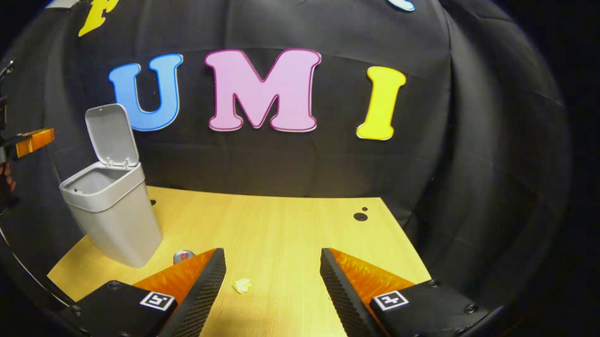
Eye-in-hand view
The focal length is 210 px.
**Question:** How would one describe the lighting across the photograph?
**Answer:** The table is brightly lit, whereas the edges of the image are dark.

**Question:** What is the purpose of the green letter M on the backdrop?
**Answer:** The letter M is pink, not green; its purpose is not shown.

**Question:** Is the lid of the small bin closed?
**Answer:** No, the lid of the bin is standing open.

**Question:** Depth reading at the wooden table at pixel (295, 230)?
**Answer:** approx. 612 millimeters

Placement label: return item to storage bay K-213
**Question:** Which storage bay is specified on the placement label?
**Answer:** Storage bay K-213.

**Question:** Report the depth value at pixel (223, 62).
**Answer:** approx. 513 millimeters

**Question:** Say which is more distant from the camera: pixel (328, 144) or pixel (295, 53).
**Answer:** pixel (328, 144)

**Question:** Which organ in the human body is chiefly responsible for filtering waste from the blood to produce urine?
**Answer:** The kidneys filter waste from the blood to produce urine.

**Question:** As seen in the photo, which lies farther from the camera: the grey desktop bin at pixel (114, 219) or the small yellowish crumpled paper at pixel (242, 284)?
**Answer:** the small yellowish crumpled paper

